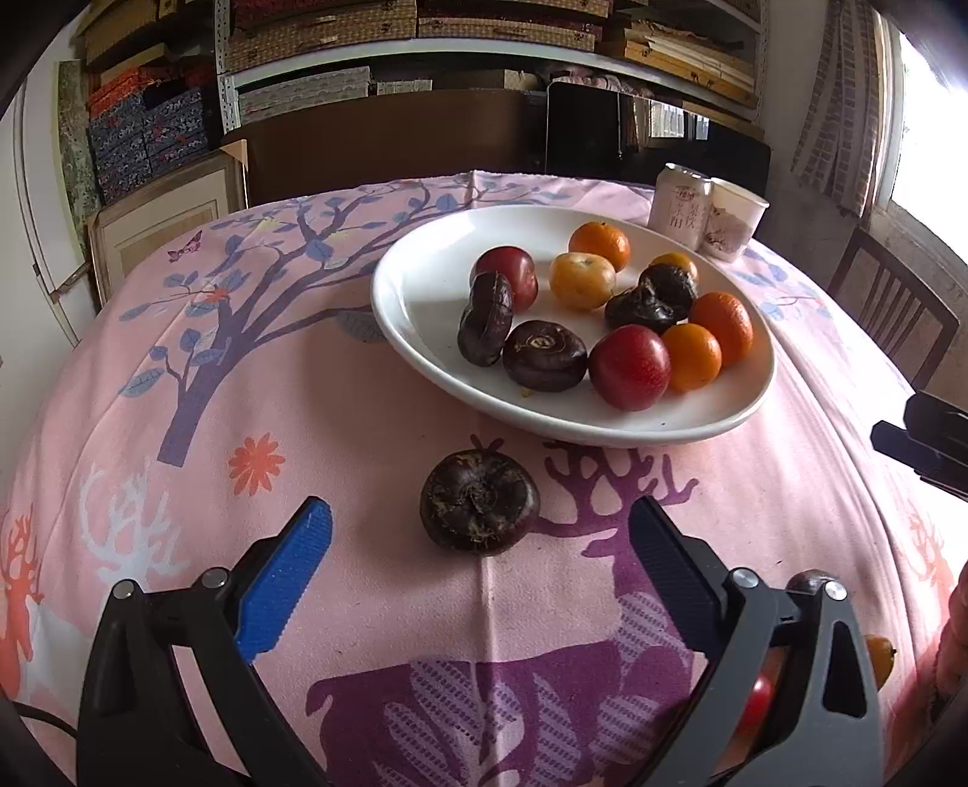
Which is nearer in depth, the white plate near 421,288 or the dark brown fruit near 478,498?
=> dark brown fruit
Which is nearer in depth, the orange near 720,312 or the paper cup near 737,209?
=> orange
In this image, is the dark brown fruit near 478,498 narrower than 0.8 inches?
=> No
